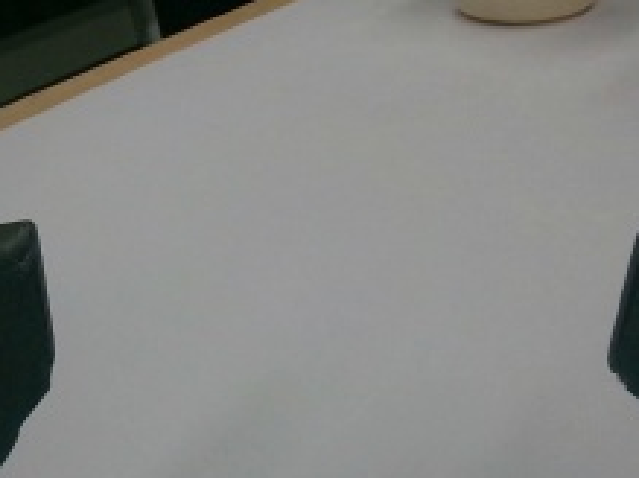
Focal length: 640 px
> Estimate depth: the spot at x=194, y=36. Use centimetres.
56.9cm
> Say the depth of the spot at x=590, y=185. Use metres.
0.282m
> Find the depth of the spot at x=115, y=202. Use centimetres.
31.7cm
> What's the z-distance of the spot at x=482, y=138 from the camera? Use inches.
12.9in
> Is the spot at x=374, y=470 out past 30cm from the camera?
No
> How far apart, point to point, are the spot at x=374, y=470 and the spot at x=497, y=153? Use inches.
7.4in
